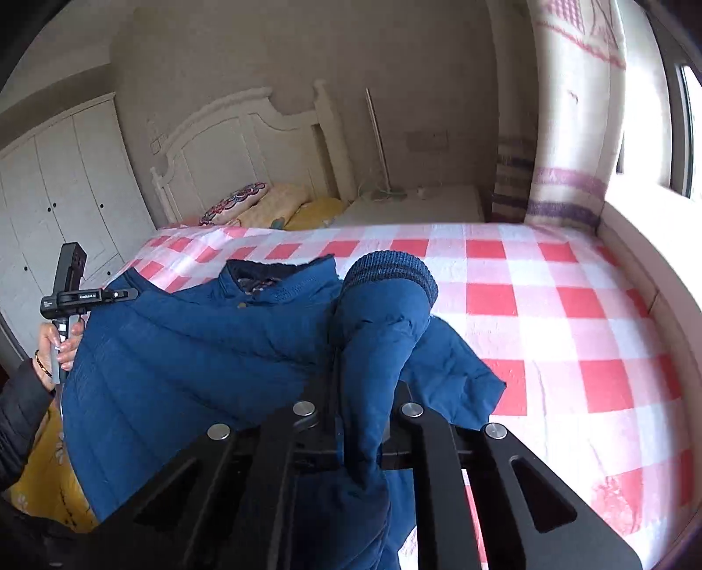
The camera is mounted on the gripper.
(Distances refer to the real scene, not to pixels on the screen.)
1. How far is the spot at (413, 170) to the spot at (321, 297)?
My estimate is 94.2 centimeters.
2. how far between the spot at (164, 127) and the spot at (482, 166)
roughly 196.4 centimeters
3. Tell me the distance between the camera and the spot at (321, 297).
The camera is 31.2 centimeters from the spot at (321, 297).
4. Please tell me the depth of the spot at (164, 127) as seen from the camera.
Around 127.2 centimeters.
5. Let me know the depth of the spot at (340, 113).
Approximately 98.1 centimeters.
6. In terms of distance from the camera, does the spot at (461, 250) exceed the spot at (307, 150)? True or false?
false
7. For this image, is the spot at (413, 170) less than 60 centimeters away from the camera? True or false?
false
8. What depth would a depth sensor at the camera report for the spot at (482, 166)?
It's about 93.0 centimeters away.
